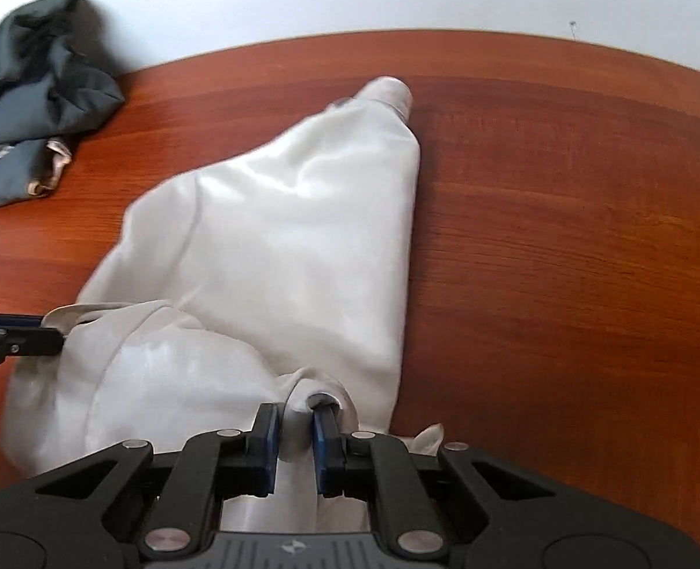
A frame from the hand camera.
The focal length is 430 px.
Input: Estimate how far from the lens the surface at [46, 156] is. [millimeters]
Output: I'd estimate 429 millimeters.
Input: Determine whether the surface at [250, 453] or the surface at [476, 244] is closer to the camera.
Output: The surface at [250, 453] is in front.
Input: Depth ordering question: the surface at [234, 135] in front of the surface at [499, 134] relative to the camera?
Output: Nope.
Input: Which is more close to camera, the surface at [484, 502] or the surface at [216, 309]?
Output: Closer: the surface at [484, 502]
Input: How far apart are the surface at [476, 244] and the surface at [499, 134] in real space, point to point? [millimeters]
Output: It comes to 115 millimeters.
